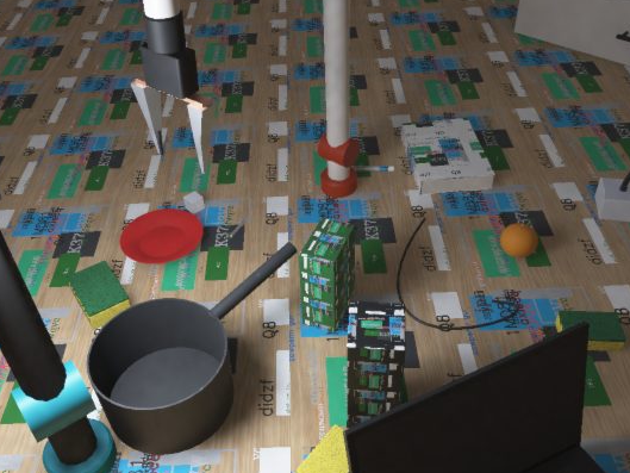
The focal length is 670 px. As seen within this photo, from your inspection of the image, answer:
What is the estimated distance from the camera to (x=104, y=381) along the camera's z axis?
0.990 metres

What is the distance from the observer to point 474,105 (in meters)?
1.616

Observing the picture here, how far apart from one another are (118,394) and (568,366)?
641mm

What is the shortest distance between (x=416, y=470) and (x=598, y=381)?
379 mm

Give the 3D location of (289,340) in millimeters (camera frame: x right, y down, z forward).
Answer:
(-42, 169, 1096)

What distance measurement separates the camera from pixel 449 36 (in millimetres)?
1891

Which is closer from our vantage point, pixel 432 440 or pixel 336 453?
pixel 432 440

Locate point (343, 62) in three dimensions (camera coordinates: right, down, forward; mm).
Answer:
(49, -305, 1185)

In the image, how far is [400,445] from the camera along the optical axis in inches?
30.32

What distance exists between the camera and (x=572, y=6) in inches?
68.08

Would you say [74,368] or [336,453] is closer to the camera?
[74,368]

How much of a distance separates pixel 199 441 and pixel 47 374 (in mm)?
256

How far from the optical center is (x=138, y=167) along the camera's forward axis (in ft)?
4.834

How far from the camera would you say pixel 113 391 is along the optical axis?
1022 mm

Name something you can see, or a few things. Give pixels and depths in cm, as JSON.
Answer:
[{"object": "box", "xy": [374, 359], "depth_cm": 86.1}, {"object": "pot", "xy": [169, 368], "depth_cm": 105.2}, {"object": "sponge", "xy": [99, 293], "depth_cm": 113.0}]

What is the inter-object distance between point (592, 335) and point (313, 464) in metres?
0.478

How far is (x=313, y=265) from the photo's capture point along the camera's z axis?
1.017 m
